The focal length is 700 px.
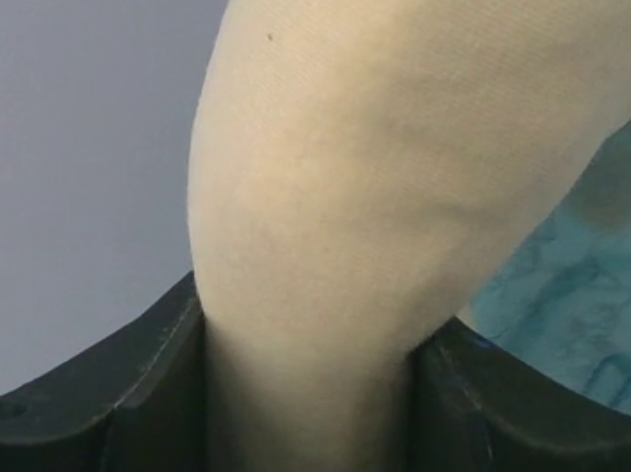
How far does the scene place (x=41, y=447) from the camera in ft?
0.16

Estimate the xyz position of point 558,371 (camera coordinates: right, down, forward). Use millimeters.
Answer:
(109, 60, 316)

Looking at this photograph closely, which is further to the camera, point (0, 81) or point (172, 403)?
point (0, 81)

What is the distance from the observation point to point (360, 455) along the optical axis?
115 millimetres

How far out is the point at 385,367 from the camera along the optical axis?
10.7cm

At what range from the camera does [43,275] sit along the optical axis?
269 millimetres

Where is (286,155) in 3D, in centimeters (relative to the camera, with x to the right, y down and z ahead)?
(-0.4, -1.1, 9.6)

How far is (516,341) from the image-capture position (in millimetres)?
332

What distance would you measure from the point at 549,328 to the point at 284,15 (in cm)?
26.0

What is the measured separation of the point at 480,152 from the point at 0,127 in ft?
0.66

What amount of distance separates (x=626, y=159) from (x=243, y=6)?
23.3 centimetres

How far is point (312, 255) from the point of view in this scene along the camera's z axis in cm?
9.9

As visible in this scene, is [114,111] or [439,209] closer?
[439,209]

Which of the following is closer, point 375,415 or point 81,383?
point 81,383

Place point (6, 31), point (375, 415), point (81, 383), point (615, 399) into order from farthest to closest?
point (615, 399) → point (6, 31) → point (375, 415) → point (81, 383)

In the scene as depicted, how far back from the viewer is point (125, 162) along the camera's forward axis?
26.1cm

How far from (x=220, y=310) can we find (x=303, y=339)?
1.5 centimetres

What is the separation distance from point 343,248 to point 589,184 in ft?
0.76

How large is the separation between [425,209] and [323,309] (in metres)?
0.02

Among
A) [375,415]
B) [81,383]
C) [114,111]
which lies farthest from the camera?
[114,111]

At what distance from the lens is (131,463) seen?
7.0 cm

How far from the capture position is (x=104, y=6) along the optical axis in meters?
0.24

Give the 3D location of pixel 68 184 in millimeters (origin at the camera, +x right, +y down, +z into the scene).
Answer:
(-92, -19, 258)
